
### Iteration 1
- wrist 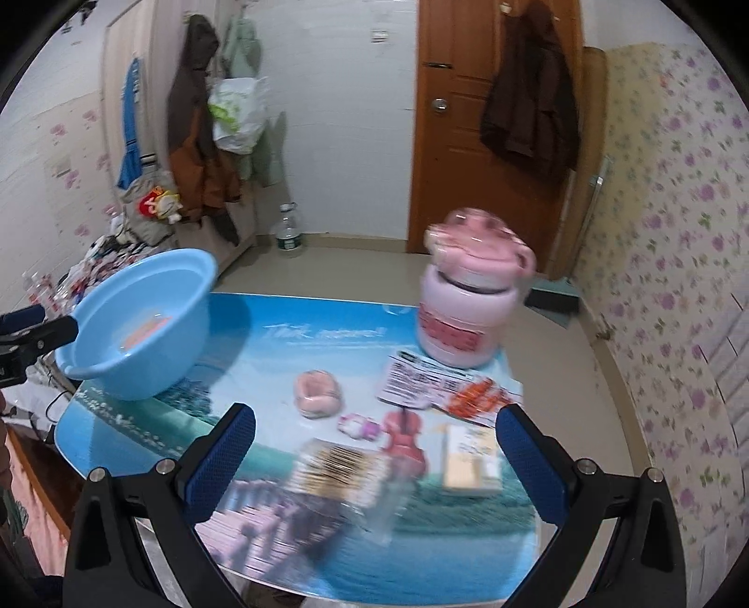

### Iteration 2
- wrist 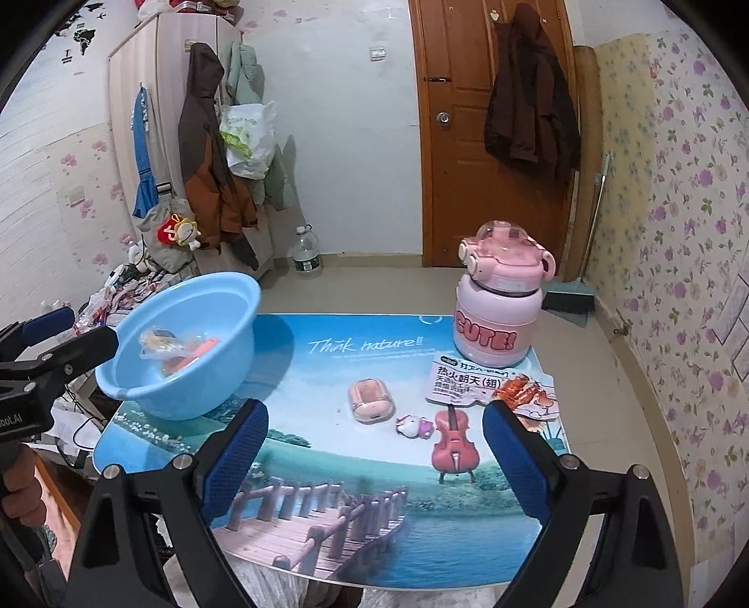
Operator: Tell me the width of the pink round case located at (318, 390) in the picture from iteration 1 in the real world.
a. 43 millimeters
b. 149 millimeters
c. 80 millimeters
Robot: a.
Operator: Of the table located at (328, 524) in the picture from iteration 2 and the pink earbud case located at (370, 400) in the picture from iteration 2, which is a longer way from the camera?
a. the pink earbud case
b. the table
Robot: a.
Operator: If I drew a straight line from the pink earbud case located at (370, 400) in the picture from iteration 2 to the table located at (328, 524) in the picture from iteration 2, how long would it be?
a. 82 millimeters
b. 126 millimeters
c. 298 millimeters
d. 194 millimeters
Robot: b.
